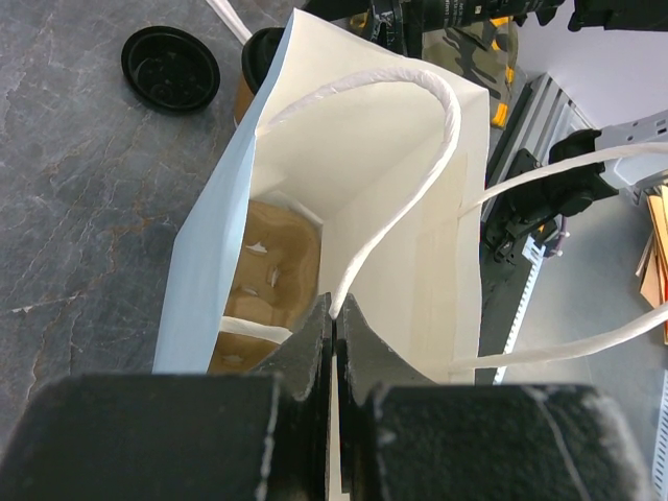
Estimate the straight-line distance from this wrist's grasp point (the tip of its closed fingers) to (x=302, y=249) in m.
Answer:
0.26

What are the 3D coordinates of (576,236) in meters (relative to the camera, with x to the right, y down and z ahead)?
(0.396, -0.026, 0.678)

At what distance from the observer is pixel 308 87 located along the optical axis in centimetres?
19.7

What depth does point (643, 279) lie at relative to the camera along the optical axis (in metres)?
0.73

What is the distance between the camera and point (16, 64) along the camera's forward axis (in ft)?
1.16

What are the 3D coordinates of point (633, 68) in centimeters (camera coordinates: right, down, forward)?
(50.0, -31.3, 69.0)

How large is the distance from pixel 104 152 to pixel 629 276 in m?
0.83

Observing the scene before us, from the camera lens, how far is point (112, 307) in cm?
34.7

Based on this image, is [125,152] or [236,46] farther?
[236,46]

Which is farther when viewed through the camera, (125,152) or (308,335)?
(125,152)

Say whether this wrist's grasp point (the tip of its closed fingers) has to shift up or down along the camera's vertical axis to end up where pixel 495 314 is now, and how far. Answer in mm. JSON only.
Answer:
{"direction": "down", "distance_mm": 66}

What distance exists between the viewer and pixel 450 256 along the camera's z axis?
0.740 ft

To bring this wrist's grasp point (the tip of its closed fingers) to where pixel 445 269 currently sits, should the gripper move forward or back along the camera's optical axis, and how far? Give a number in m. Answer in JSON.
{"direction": "forward", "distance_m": 0.077}

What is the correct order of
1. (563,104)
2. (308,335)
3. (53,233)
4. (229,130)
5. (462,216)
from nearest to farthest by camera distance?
(308,335), (462,216), (53,233), (229,130), (563,104)

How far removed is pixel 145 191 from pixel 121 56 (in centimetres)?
14.0

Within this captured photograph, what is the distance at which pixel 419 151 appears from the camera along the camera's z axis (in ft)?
0.87

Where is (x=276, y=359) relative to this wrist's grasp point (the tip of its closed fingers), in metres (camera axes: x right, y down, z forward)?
(-0.012, 0.005, -0.061)

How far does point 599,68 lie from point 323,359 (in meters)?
0.85

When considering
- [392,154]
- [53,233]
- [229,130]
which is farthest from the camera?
[229,130]

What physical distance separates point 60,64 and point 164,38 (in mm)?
97

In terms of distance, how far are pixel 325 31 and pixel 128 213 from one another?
0.27 meters

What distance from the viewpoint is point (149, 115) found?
0.40m

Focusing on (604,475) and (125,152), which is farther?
(125,152)

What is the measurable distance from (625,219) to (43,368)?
0.90 metres

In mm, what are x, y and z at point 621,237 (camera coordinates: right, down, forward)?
(516, -27, 742)

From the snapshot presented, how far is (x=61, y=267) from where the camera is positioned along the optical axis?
0.34 meters

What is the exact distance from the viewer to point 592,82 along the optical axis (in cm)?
73.7
